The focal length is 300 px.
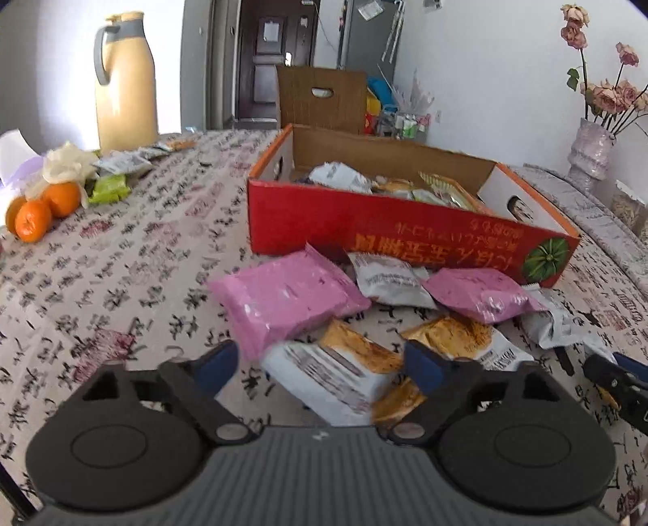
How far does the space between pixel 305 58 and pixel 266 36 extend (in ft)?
2.376

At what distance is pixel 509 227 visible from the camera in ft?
0.733

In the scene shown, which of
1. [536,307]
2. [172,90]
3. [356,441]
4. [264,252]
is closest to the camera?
[356,441]

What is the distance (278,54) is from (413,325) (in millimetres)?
4821

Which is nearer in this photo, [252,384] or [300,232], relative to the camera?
[252,384]

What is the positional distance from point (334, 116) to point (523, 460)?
1.276 m

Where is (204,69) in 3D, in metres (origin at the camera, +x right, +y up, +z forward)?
(-1.285, 2.208, 2.618)

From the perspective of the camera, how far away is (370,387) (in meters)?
0.132

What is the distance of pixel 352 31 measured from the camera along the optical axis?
2.258 m

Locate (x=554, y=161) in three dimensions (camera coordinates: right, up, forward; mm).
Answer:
(857, 400, 815)

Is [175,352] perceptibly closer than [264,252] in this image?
Yes

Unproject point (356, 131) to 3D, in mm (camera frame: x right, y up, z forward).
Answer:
(147, 586, 1187)

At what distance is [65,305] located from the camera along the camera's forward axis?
0.182 metres

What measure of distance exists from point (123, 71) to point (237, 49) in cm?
436.8

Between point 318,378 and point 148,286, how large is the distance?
0.532 feet

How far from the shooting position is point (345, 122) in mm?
1156

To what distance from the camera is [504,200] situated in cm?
37.0

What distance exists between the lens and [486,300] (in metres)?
0.185

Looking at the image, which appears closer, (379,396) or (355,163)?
(379,396)

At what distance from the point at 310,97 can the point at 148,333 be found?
3.758 feet

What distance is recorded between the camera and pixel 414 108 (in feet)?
6.943

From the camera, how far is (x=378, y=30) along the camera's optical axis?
88.15 inches

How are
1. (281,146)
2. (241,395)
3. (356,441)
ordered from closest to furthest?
(356,441) → (241,395) → (281,146)
